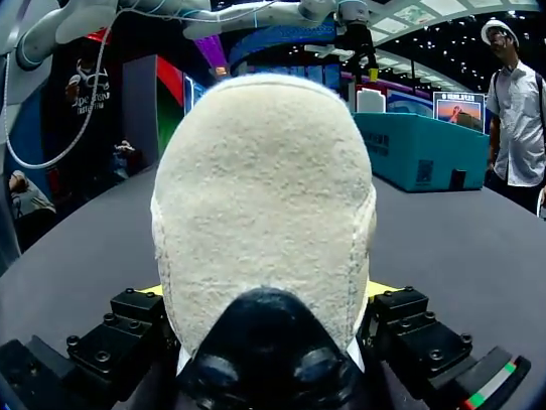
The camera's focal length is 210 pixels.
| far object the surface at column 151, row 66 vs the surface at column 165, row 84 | the surface at column 165, row 84 |
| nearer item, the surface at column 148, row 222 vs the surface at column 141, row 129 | the surface at column 148, row 222 |
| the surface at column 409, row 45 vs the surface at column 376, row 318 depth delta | 4.2 metres |
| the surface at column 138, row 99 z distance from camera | 3.7 metres |
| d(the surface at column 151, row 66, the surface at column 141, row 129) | 1.5 metres |
